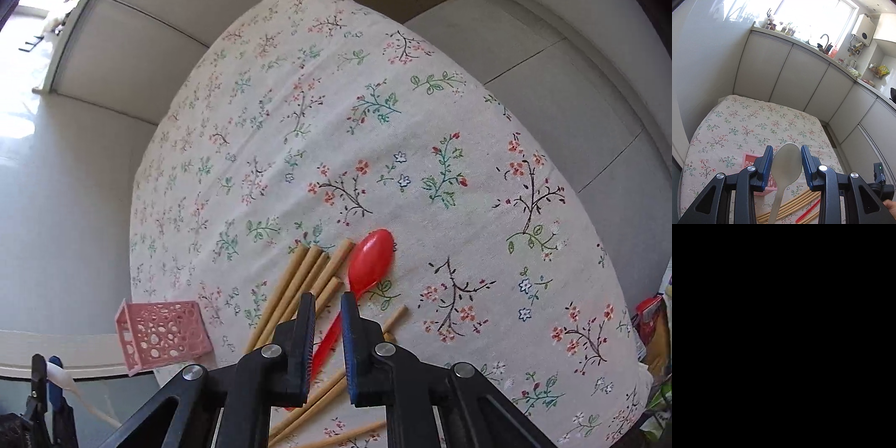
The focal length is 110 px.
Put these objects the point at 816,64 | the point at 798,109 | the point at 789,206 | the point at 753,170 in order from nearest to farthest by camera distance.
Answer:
the point at 753,170, the point at 789,206, the point at 816,64, the point at 798,109

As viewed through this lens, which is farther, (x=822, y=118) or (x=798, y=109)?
(x=822, y=118)

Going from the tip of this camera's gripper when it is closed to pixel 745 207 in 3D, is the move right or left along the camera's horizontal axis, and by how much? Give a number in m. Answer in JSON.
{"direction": "left", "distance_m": 0.025}

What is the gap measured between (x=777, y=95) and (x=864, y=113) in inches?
35.23

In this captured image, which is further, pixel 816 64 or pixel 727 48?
pixel 816 64

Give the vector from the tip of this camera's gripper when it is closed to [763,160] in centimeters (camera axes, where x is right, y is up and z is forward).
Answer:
(-2.2, 0.3, -4.1)

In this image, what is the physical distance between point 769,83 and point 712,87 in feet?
1.882

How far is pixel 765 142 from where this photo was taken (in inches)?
15.32

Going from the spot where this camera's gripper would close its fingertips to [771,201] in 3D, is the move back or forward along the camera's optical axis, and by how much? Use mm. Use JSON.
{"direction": "forward", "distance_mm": 82}

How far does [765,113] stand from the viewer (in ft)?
1.746

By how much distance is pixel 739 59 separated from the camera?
0.838m

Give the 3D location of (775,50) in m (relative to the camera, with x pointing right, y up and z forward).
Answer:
(-0.083, 0.555, 0.836)

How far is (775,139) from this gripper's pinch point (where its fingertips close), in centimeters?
30.3

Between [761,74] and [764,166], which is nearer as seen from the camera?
[764,166]

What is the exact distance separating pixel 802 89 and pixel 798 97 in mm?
96

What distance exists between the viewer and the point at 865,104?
2.695ft

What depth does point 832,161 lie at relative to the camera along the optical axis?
16.75 inches

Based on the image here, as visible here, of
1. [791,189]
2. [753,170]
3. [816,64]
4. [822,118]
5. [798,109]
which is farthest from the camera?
[822,118]

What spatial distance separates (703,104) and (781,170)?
589 mm

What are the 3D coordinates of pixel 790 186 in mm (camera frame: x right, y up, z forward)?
(18, -228, 266)

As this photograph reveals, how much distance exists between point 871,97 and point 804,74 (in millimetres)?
710

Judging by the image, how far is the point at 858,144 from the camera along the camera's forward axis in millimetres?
777

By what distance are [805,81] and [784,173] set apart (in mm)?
1005

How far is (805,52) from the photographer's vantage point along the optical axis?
0.855 metres

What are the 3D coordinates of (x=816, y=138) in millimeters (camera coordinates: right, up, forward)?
(169, -138, 527)

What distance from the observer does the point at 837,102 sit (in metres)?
1.156

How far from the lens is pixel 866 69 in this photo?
112.4 cm
